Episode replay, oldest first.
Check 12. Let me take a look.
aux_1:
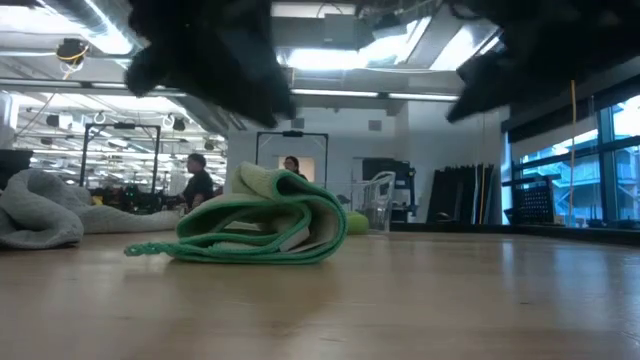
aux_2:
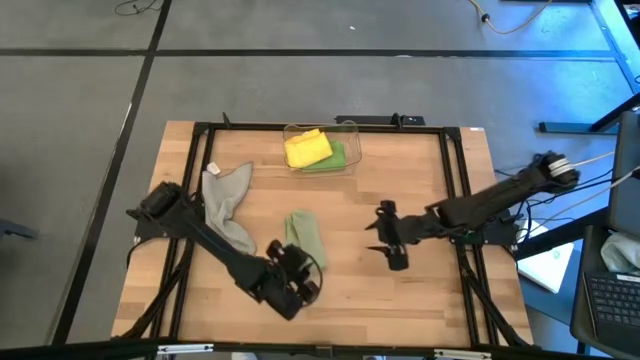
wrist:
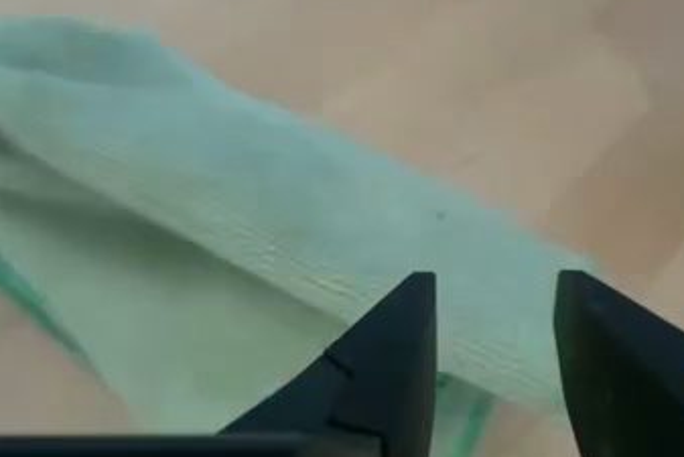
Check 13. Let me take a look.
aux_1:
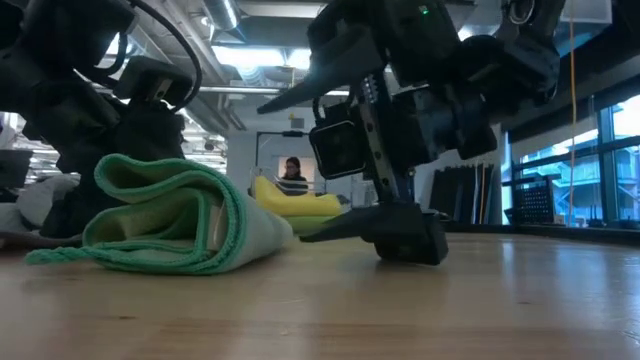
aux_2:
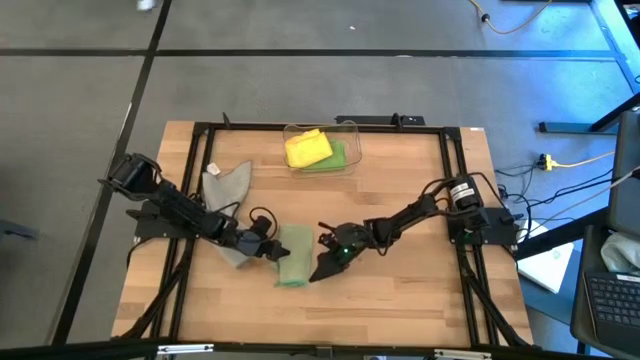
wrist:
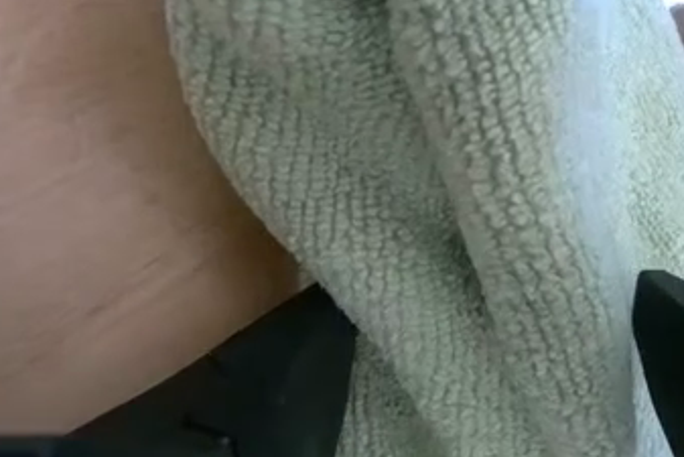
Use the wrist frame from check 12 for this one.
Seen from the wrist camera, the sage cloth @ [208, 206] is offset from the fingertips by 74 mm left.
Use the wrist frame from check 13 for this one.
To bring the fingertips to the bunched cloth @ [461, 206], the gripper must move 5 mm left, 23 mm up and 15 mm back.
